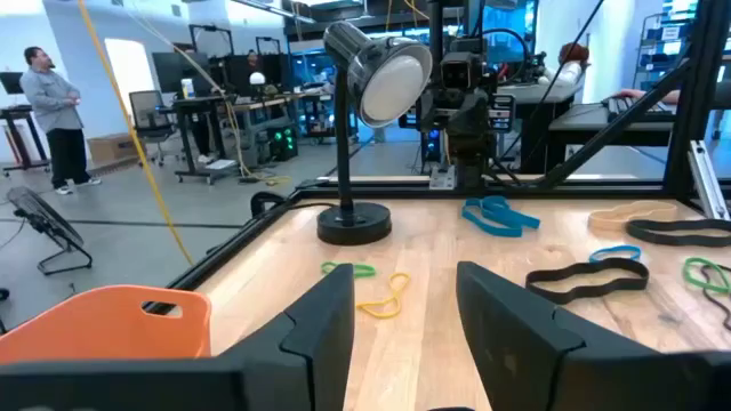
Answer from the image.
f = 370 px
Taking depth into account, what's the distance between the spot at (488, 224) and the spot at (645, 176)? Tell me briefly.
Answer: I get 0.463 meters.
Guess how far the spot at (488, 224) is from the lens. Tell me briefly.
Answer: I'd say 0.611 meters.
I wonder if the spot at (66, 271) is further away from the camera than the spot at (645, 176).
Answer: yes
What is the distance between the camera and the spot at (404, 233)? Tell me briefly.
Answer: Looks like 0.604 meters.
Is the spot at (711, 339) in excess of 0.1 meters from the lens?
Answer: yes
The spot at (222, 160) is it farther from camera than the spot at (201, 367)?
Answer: yes
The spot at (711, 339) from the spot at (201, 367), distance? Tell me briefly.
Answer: roughly 0.456 meters
